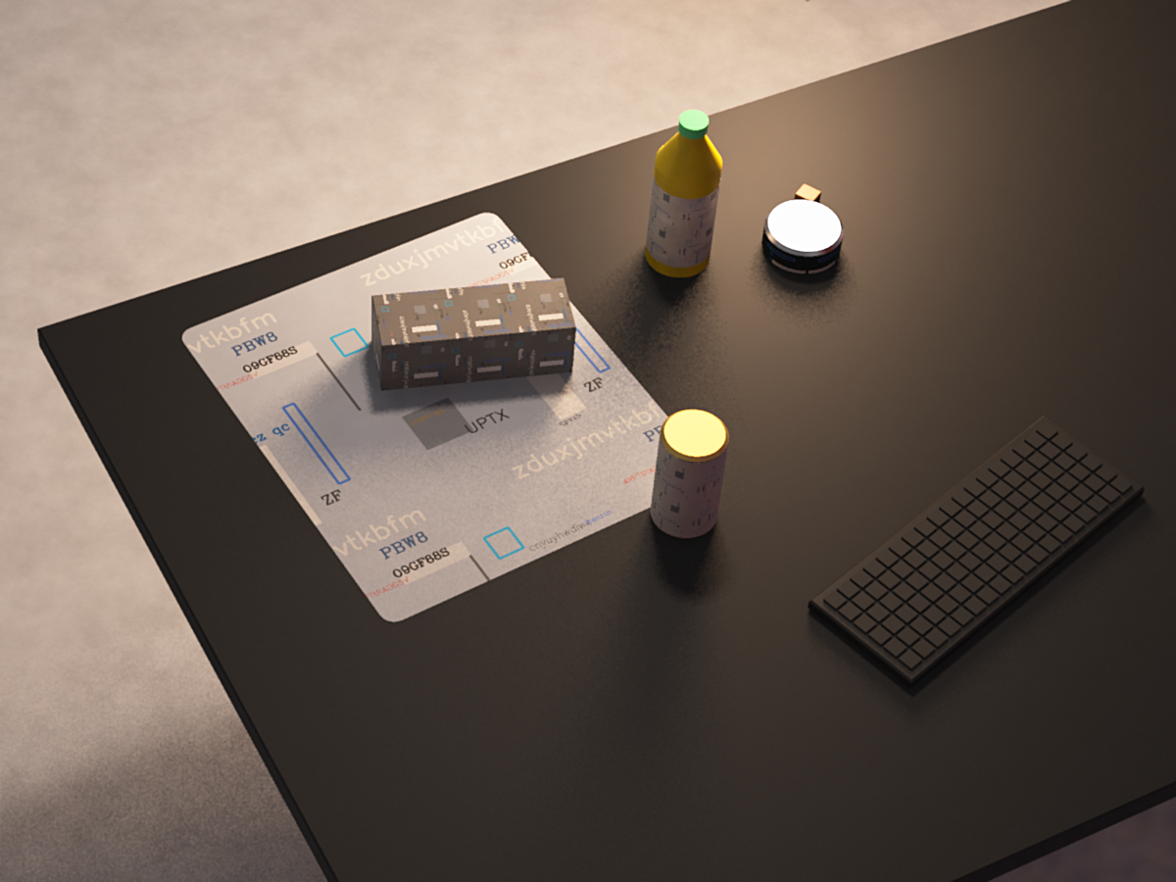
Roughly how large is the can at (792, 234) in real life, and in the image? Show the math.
True span ≈ 8.3 cm
Edges: (764, 230), (841, 243)
Span in pixels = √((841 - 764)² + (243 - 230)²) = 78 px
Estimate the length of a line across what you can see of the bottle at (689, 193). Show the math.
True span ≈ 6.9 cm
Edges: (651, 189), (717, 197)
Span in pixels = √((717 - 651)² + (197 - 189)²) = 66 px
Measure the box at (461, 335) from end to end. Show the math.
True span ≈ 20.4 cm
Edges: (372, 343), (575, 325)
Span in pixels = √((575 - 372)² + (343 - 325)²) = 204 px
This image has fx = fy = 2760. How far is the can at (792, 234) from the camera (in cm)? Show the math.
Depth = focal length × true span / span in pixels = 2760 × 8.3 / 78 = 293.7 cm
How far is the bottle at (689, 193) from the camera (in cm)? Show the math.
Depth = focal length × true span / span in pixels = 2760 × 6.9 / 66 = 288.5 cm
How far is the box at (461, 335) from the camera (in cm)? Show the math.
Depth = focal length × true span / span in pixels = 2760 × 20.4 / 204 = 276.0 cm
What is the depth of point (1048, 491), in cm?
273.5
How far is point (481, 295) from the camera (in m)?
2.79
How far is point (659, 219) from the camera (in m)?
2.88
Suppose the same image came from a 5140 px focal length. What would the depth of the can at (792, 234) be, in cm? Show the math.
Depth = focal length × true span / span in pixels = 5140 × 8.3 / 78 = 546.9 cm
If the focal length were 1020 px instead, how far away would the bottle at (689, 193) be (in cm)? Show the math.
Depth = focal length × true span / span in pixels = 1020 × 6.9 / 66 = 106.6 cm
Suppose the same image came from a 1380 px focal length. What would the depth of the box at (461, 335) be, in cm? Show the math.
Depth = focal length × true span / span in pixels = 1380 × 20.4 / 204 = 138.0 cm
